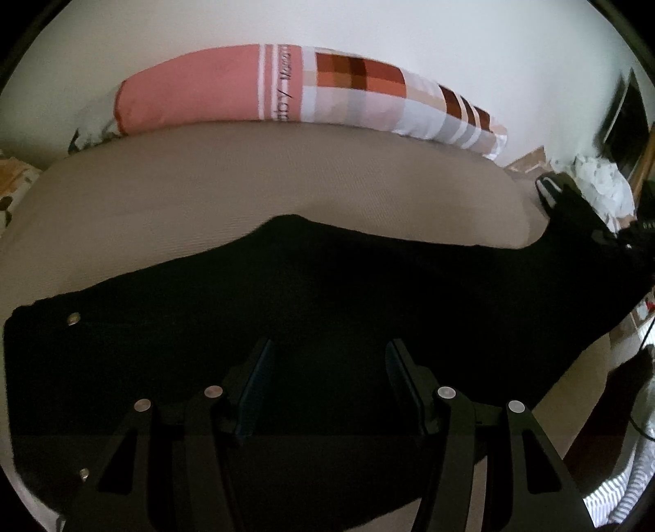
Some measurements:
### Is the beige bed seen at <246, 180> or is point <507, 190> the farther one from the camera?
Point <507, 190>.

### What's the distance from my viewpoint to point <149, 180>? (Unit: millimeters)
253 millimeters.

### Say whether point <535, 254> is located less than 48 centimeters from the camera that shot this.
Yep.

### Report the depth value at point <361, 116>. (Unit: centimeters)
40.3 centimeters.

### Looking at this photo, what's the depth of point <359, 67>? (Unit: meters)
0.333 meters.

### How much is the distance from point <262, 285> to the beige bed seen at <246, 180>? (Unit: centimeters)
15.7 centimeters.

